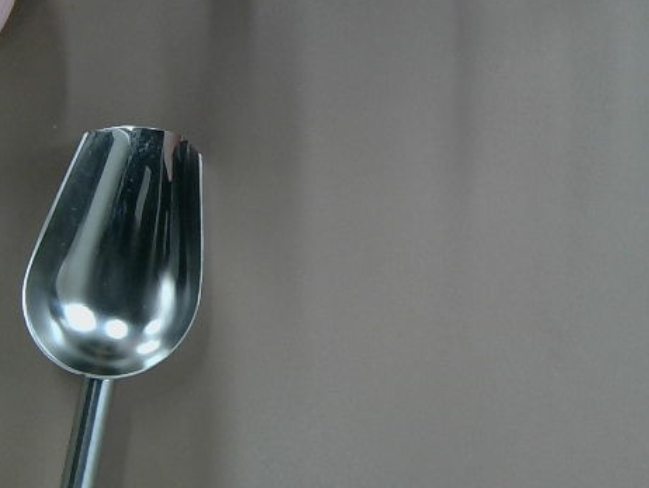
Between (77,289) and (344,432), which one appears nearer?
(77,289)

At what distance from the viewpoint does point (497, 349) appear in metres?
0.404

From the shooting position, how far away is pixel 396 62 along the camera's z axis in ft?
1.304

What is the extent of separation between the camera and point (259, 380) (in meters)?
0.402

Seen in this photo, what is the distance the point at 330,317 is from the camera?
0.401m

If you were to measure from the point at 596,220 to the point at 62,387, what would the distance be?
34.5cm

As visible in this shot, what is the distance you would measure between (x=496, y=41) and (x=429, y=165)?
3.36 inches

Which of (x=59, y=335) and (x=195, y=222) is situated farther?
(x=195, y=222)

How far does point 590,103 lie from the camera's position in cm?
40.0

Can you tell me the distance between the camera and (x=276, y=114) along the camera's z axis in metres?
0.397

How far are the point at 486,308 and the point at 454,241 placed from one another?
0.152ft

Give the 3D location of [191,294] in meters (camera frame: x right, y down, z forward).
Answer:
(-0.078, 0.030, 0.378)

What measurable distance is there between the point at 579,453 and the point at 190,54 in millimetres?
345

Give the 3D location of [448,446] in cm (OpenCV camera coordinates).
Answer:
(7.8, 12.6, 40.5)

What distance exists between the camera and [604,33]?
1.309 feet

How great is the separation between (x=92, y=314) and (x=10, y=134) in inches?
5.05

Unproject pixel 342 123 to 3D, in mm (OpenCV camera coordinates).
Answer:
(11, -74, 398)

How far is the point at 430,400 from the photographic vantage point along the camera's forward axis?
0.404 metres

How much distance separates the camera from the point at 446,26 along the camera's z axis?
15.64 inches

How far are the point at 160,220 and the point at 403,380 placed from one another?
0.177m

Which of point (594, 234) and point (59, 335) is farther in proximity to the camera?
point (594, 234)
